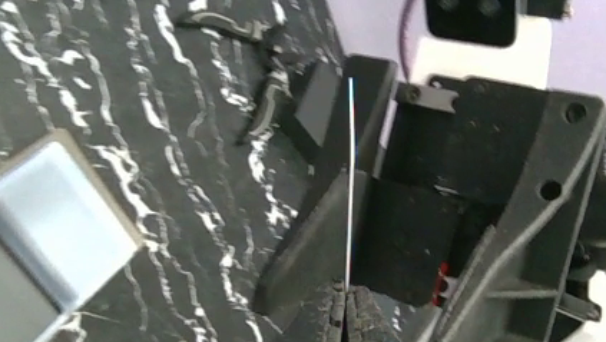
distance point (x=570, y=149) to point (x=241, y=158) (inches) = 16.3
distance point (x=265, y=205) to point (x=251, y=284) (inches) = 3.3
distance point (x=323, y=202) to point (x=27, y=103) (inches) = 11.5
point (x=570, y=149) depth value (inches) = 8.5
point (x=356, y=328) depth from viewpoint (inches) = 4.3
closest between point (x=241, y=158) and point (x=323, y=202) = point (x=323, y=202)
